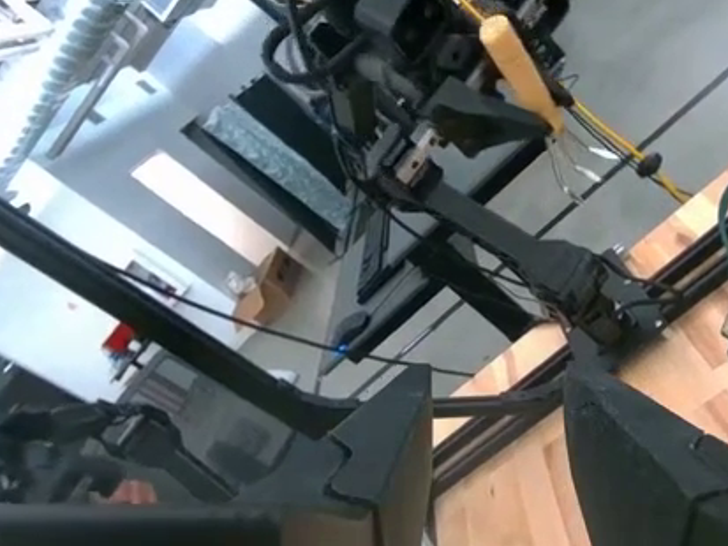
Which side of centre, left or right, is the only one the wooden handle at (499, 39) is present in?
=> Right
Would tapping the wooden handle from the left move it closer to the middle of the image?
=> No
